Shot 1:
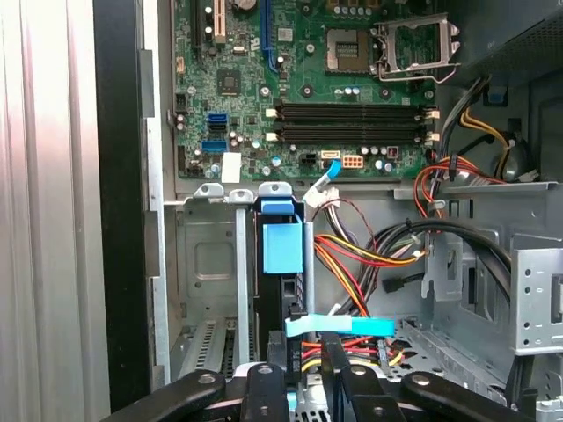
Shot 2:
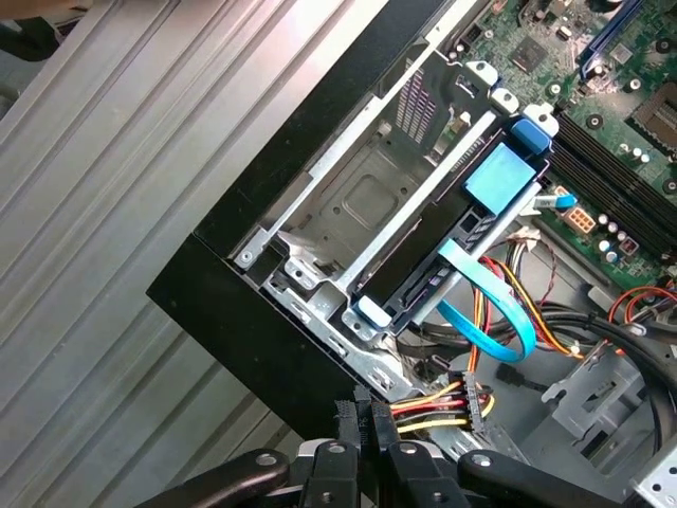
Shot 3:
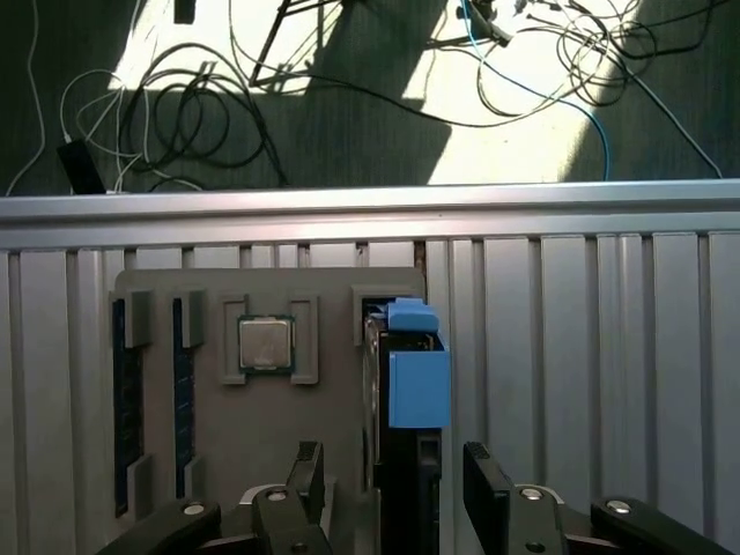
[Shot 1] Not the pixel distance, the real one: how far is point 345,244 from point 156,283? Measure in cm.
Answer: 15.7 centimetres
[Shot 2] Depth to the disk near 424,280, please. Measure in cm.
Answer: 19.6 centimetres
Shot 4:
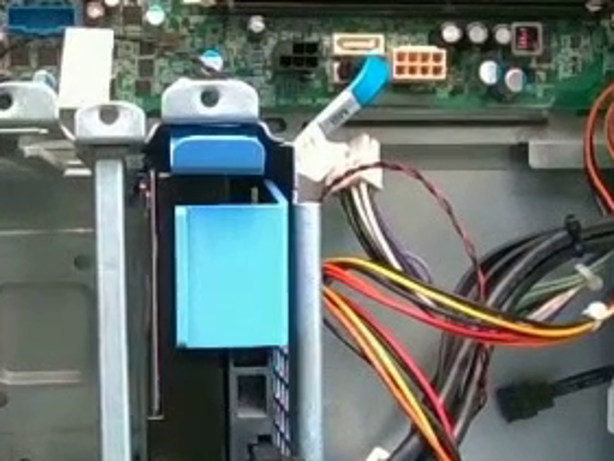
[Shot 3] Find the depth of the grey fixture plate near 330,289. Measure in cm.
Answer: 30.5 centimetres
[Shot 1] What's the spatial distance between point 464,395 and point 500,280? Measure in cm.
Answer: 16.7 centimetres
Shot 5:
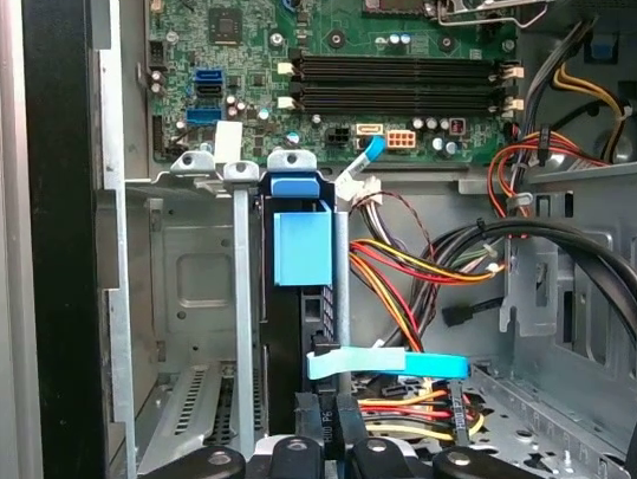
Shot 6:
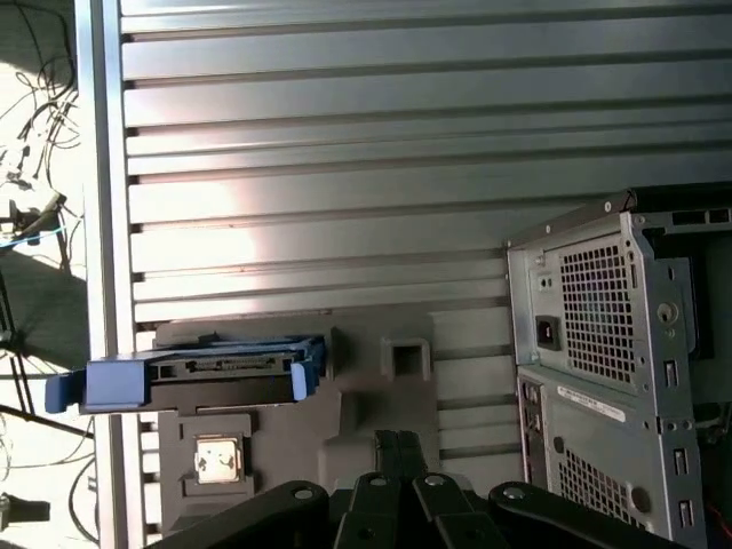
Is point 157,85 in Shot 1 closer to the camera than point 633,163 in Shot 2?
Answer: yes
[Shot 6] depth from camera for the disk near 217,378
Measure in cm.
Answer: 20.7 centimetres
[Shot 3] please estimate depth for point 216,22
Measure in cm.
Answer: 114.3 centimetres
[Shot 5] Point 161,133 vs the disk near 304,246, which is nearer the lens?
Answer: the disk near 304,246
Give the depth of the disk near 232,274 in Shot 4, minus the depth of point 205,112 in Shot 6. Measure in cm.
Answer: -21.4 centimetres
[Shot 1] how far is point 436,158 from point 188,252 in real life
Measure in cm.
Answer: 25.1 centimetres
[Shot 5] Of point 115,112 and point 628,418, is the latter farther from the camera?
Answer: yes
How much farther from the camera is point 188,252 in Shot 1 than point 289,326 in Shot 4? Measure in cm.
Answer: 16.6 centimetres
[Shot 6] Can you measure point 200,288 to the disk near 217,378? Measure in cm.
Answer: 17.3 centimetres
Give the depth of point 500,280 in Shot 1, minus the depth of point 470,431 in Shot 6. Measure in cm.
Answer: -13.1 centimetres
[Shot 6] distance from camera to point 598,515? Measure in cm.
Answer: 9.8 centimetres
